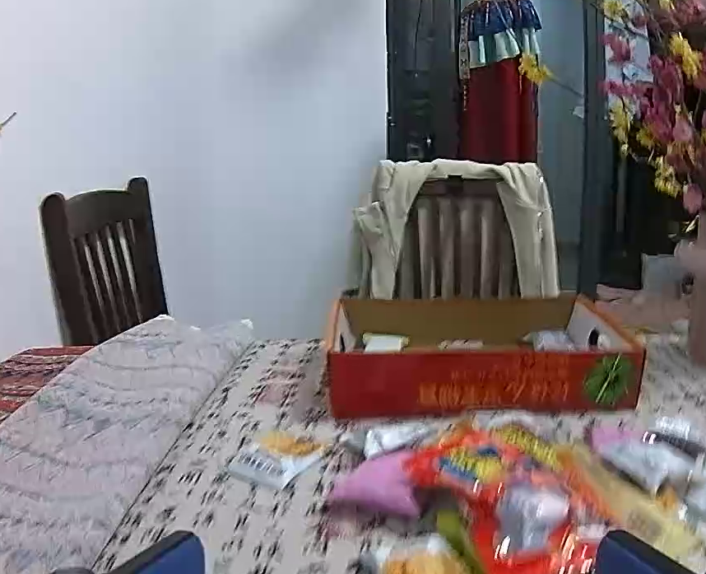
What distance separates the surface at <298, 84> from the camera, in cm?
199.2
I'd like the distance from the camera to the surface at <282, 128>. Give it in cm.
200.6
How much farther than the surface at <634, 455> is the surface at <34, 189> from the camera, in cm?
50.8
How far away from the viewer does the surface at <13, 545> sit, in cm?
37.5
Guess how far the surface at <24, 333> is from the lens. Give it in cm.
88.5
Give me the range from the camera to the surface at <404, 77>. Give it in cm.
206.7
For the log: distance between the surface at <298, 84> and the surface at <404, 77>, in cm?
36.8
